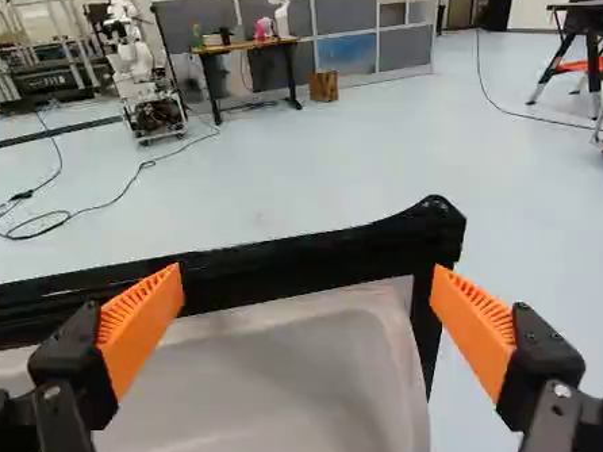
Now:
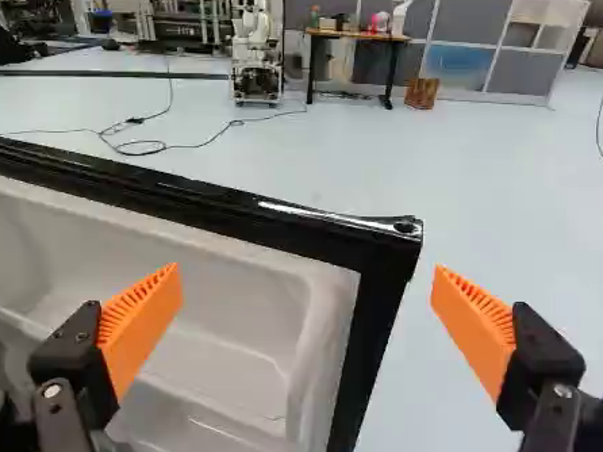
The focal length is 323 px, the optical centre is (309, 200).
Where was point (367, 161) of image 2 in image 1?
[296, 166]
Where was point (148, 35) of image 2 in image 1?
[9, 96]
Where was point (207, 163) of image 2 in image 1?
[131, 219]
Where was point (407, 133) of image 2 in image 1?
[324, 128]
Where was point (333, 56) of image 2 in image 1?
[227, 71]
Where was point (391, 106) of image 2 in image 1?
[300, 106]
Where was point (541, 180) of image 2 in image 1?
[453, 138]
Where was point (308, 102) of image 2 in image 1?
[217, 122]
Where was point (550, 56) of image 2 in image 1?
[423, 27]
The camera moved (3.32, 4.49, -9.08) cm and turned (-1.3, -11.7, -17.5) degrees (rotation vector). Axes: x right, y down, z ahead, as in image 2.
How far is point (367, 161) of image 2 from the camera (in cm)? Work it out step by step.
Same point in image 1: (296, 166)
Lens distortion: small
With the camera's turn undone = (296, 166) rotated by (1.3, 11.7, 17.5) degrees = (374, 166)
Parallax in x = 374 − 367 = 7 px, too small to triangulate
Estimated depth ≈ 231.5 cm
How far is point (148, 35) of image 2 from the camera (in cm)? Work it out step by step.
Same point in image 1: (9, 96)
Lens distortion: small
With the camera's turn undone = (9, 96) rotated by (1.3, 11.7, 17.5) degrees = (149, 37)
Parallax in y = 37 − 35 = 2 px, too small to triangulate
Estimated depth ≈ 531.7 cm
